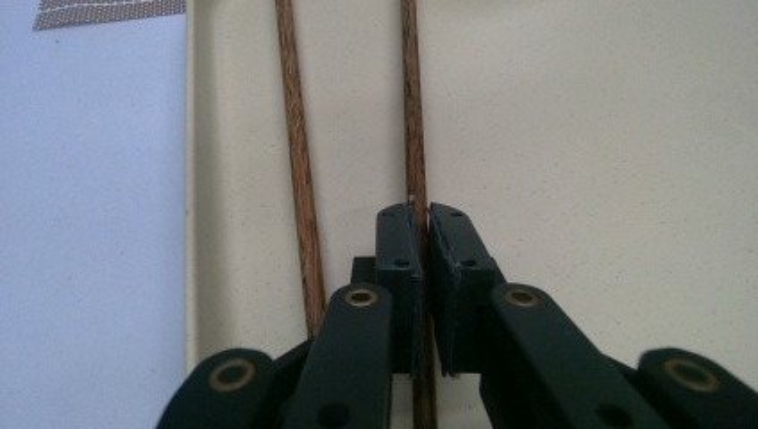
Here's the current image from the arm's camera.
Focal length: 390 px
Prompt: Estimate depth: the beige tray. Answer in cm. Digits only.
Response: 13.5

